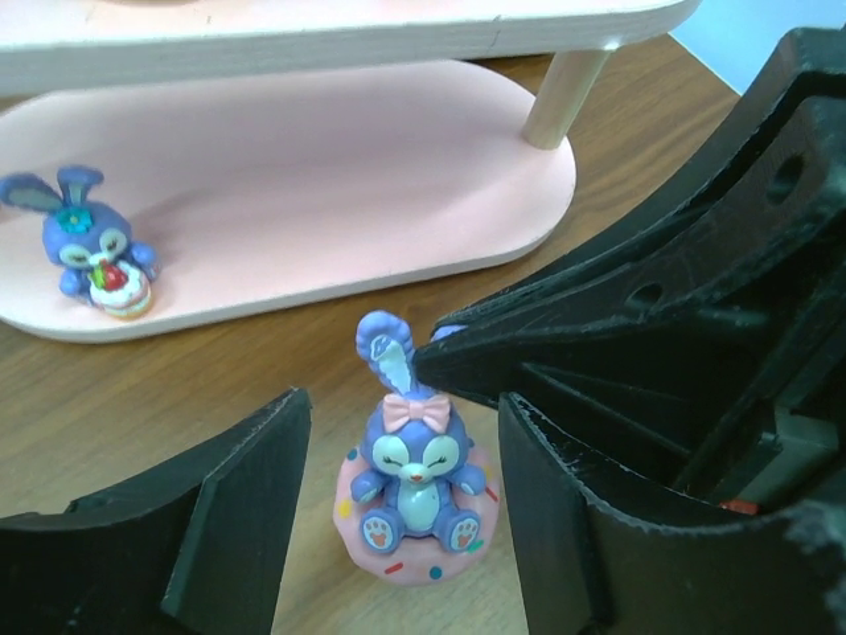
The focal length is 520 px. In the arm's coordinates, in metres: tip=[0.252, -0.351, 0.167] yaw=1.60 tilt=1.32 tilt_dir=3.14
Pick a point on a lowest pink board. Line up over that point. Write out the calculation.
Lowest pink board: pixel (332, 172)
Going straight down, the gripper lands at: (397, 423)
Offset right in the picture: about -0.038 m
Offset up in the picture: about 0.193 m
Picture right, in the arm's axes = (cos(yaw), sin(yaw)) = (cos(1.60), sin(1.60)) = (-0.029, 1.000)
Picture up, in the arm's axes = (-sin(yaw), cos(yaw)) = (-1.000, -0.029)
Move = offset right * picture right + offset up * picture up = -0.038 * (-0.029, 1.000) + 0.193 * (-1.000, -0.029) = (-0.192, -0.044) m
Goal = tip + move = (0.252, -0.351) + (-0.192, -0.044) = (0.060, -0.395) m
Length of the move = sqrt((-0.192)^2 + (-0.044)^2) = 0.197 m
Lined up to begin with (within 0.02 m)? 0.197 >= 0.02, so no
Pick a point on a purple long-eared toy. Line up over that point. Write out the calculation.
Purple long-eared toy: pixel (417, 479)
Going straight down, the gripper lands at: (397, 423)
Offset right in the picture: about 0.008 m
Offset up in the picture: about -0.014 m
Picture right, in the arm's axes = (cos(yaw), sin(yaw)) = (cos(1.60), sin(1.60)) = (-0.029, 1.000)
Picture up, in the arm's axes = (-sin(yaw), cos(yaw)) = (-1.000, -0.029)
Move = offset right * picture right + offset up * picture up = 0.008 * (-0.029, 1.000) + (-0.014) * (-1.000, -0.029) = (0.014, 0.008) m
Goal = tip + move = (0.252, -0.351) + (0.014, 0.008) = (0.266, -0.343) m
Length of the move = sqrt(0.014^2 + 0.008^2) = 0.016 m
Lined up to begin with (within 0.02 m)? 0.016 < 0.02, so yes
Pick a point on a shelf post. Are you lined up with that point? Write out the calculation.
Shelf post: pixel (561, 95)
Going straight down, the gripper lands at: (397, 423)
Offset right in the picture: about 0.105 m
Offset up in the picture: about 0.236 m
Picture right, in the arm's axes = (cos(yaw), sin(yaw)) = (cos(1.60), sin(1.60)) = (-0.029, 1.000)
Picture up, in the arm's axes = (-sin(yaw), cos(yaw)) = (-1.000, -0.029)
Move = offset right * picture right + offset up * picture up = 0.105 * (-0.029, 1.000) + 0.236 * (-1.000, -0.029) = (-0.239, 0.098) m
Goal = tip + move = (0.252, -0.351) + (-0.239, 0.098) = (0.013, -0.253) m
Length of the move = sqrt((-0.239)^2 + 0.098^2) = 0.258 m
Lined up (within 0.02 m)? 0.258 >= 0.02, so no
